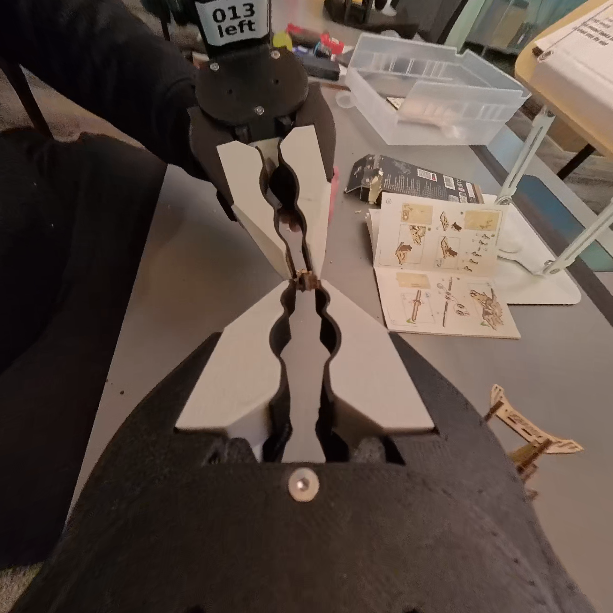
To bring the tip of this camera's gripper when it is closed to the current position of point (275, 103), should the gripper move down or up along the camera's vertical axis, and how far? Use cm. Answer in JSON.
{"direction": "up", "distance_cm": 11.4}

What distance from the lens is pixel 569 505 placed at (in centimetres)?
21.4

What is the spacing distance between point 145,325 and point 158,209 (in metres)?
0.15

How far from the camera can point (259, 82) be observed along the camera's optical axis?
164mm

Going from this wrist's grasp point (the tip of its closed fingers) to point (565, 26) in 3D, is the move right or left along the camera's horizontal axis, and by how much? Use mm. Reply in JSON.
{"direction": "right", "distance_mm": 302}

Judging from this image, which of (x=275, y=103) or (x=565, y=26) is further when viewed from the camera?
(x=565, y=26)

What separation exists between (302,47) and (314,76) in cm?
17.5

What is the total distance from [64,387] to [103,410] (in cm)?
3.7

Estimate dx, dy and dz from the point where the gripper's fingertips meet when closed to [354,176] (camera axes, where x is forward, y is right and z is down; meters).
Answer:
(0.244, 0.073, -0.185)

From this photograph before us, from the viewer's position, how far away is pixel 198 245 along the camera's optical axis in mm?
287

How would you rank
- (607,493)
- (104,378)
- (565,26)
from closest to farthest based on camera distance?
(104,378)
(607,493)
(565,26)

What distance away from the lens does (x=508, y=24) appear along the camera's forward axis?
3509 millimetres

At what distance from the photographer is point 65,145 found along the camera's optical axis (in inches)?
12.50

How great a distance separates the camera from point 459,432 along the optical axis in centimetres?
6.3

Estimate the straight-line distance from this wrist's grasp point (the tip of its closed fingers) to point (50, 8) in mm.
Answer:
310

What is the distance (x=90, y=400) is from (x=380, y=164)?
1.469 ft

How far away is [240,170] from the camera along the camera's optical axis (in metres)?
0.16

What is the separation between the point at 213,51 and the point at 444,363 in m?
0.32

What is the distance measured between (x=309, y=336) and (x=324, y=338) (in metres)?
0.14

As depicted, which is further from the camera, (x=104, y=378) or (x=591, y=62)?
(x=591, y=62)

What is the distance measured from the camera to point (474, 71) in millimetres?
572

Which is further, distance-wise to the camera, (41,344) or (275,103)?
(41,344)

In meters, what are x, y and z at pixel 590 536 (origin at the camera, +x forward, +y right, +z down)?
(0.205, 0.226, 0.183)

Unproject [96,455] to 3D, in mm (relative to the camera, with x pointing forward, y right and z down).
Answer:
(176, -144, 102)

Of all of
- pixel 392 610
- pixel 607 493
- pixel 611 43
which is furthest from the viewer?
pixel 611 43

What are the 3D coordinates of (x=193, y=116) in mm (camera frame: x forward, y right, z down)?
(164, -72, -121)

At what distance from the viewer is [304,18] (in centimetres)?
85.1
